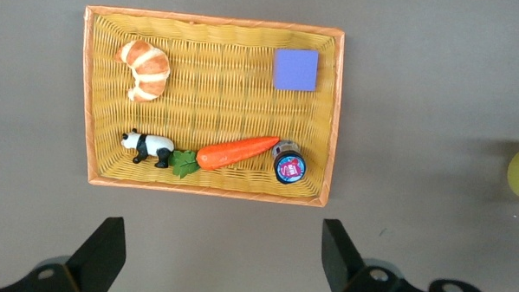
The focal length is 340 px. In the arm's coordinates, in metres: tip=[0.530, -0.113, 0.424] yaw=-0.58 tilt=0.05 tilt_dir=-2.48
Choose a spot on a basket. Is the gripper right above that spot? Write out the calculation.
Basket: at (219, 99)
Where the gripper would land: (242, 115)
Error right in the picture ~ -0.039 m
Error up in the picture ~ 0.029 m
Picture right, in the arm's axes = (cos(yaw), sin(yaw)) = (cos(-0.58), sin(-0.58)) = (0.836, -0.548)
Picture up, in the arm's axes = (-sin(yaw), cos(yaw)) = (0.548, 0.836)
Move = error right * picture right + error up * picture up = -0.039 * (0.836, -0.548) + 0.029 * (0.548, 0.836) = (-0.017, 0.046) m
Goal = tip + move = (0.530, -0.113) + (-0.017, 0.046) = (0.513, -0.067) m
Length of the move = sqrt((-0.017)**2 + 0.046**2) = 0.049 m
Lined up (within 0.02 m)? 0.049 >= 0.02, so no
